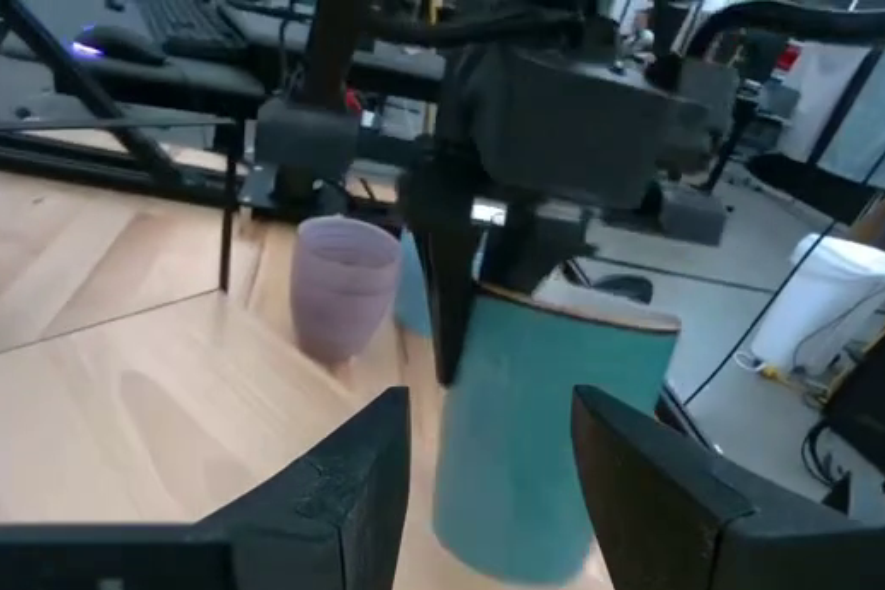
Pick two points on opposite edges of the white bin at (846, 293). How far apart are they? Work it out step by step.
True span ≈ 65.9 cm
Edge pixels: (796, 374), (865, 244)
Span in pixels = √((865 − 796)² + (374 − 244)²) = 147 px
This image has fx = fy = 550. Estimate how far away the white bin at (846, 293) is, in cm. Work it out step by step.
Depth = focal length × true span / span in pixels = 550 × 65.9 / 147 = 246.6 cm
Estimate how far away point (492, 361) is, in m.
0.22
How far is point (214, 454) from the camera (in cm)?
31.6
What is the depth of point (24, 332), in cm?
41.2
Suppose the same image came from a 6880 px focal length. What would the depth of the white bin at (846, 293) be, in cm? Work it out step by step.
Depth = focal length × true span / span in pixels = 6880 × 65.9 / 147 = 3084.3 cm
